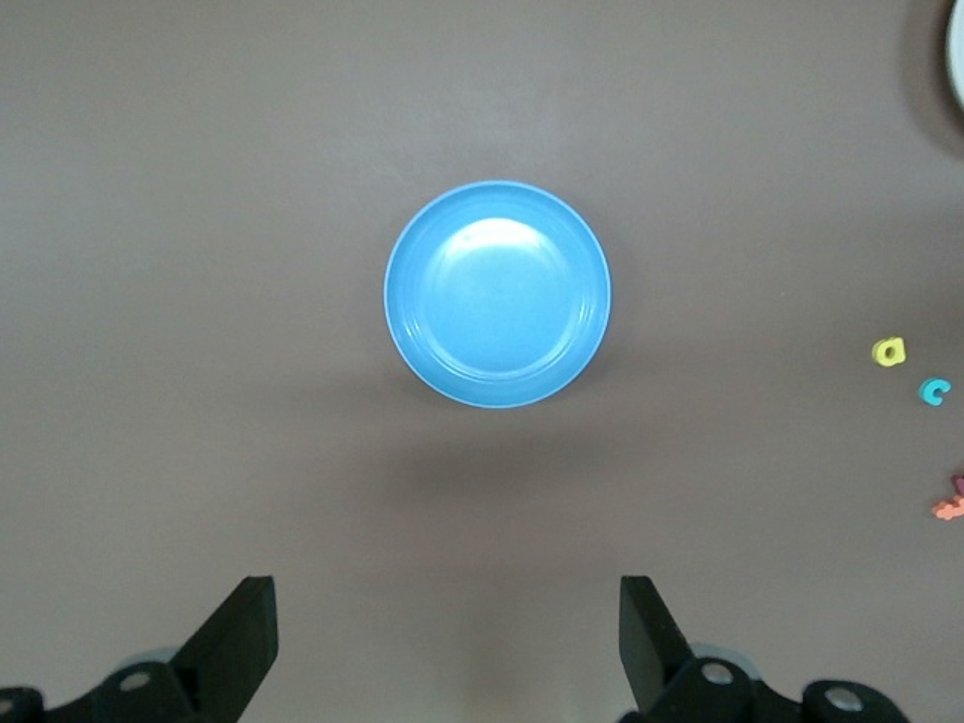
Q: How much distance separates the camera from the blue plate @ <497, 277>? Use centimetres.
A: ~52.2 centimetres
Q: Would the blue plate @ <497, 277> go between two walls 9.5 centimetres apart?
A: no
